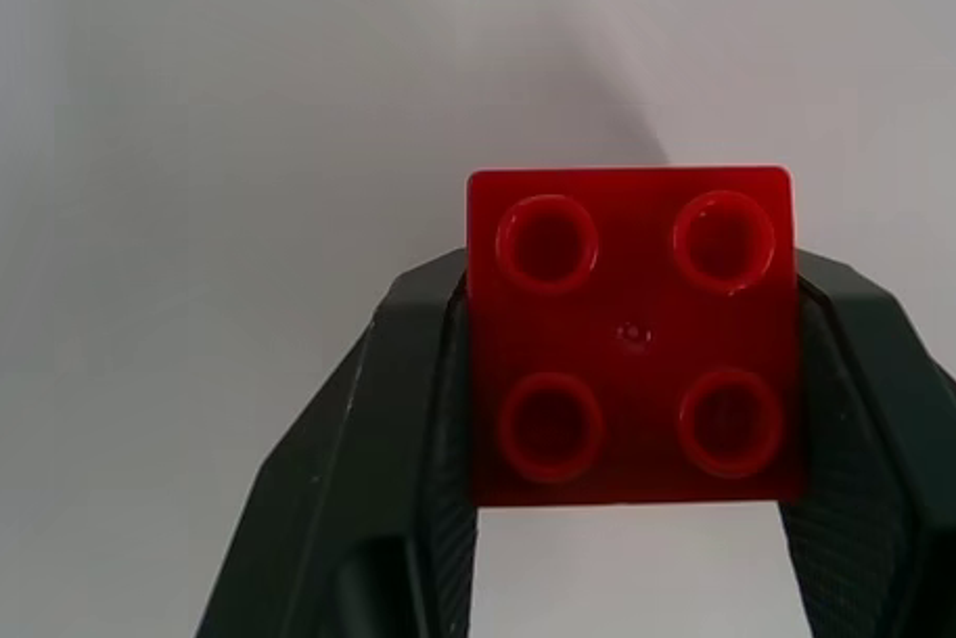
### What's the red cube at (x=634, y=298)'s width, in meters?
Approximately 0.031 m

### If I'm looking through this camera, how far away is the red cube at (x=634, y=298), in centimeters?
Approximately 7.8 cm

